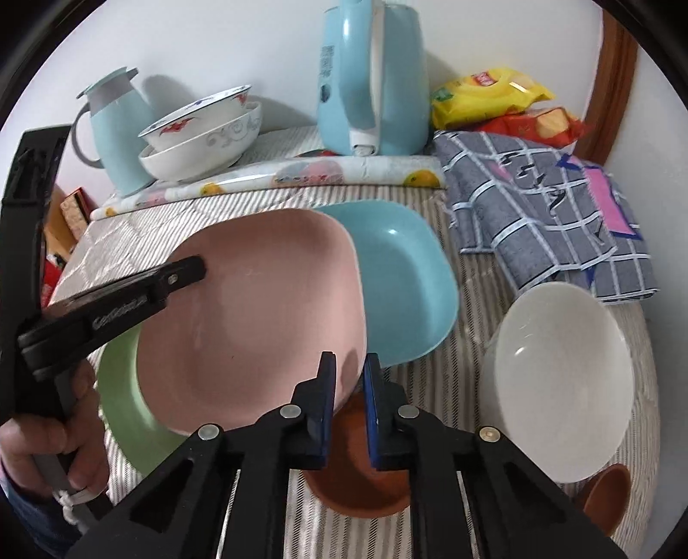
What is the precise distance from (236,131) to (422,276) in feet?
0.90

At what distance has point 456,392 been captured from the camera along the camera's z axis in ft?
0.52

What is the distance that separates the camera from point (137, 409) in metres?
0.16

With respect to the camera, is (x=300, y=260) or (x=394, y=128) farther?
(x=394, y=128)

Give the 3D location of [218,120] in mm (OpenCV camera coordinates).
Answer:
(-161, -213, 246)

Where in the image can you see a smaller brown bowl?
(606, 503)

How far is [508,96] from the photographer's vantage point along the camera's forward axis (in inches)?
8.54

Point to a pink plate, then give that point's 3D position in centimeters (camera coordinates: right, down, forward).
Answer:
(253, 317), at (-6.3, 1.6, 16.8)

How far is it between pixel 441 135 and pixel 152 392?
0.32 m

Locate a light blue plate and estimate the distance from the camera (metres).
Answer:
[404, 279], 0.197 metres

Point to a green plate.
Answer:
[124,408]

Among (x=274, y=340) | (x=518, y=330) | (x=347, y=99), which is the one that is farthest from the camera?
(x=347, y=99)

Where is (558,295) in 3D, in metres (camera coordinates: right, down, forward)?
(0.134, 0.001, 0.130)

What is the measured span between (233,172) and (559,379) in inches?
15.36

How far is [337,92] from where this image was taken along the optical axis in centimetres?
22.4

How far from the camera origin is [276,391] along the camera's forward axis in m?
0.15

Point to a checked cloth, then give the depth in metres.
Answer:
(545, 206), 0.192 metres

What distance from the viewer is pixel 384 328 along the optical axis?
180mm

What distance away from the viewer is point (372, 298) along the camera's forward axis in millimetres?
194

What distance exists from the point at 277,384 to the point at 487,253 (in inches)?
8.04

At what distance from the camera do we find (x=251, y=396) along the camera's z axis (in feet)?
0.48

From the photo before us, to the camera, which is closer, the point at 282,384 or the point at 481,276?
the point at 282,384

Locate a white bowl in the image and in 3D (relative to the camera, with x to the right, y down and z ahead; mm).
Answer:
[559,387], at (164, 74, 149)
